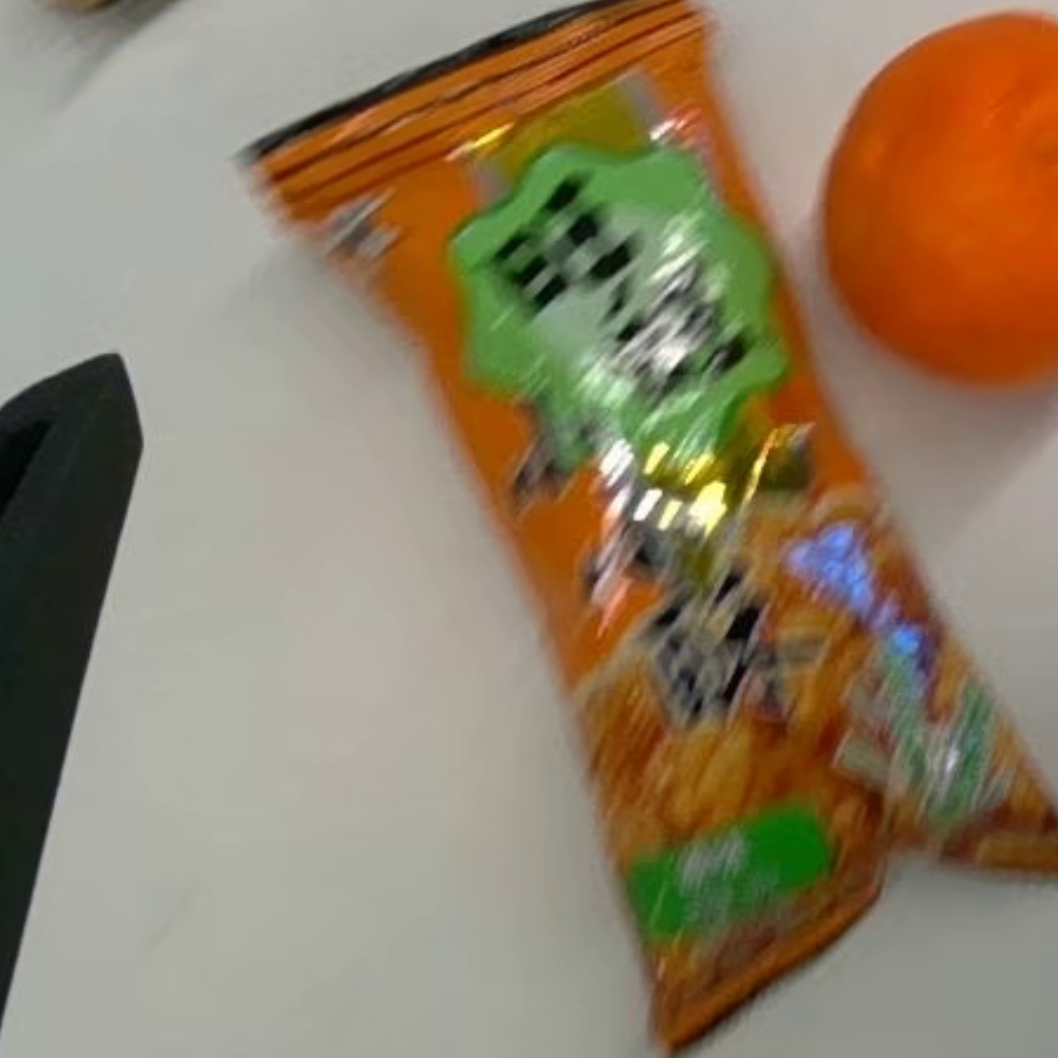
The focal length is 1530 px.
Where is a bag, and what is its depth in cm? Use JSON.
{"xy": [682, 496], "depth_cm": 30.8}
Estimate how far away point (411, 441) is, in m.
0.368
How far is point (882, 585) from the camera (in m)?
0.312
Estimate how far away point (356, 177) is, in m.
0.338
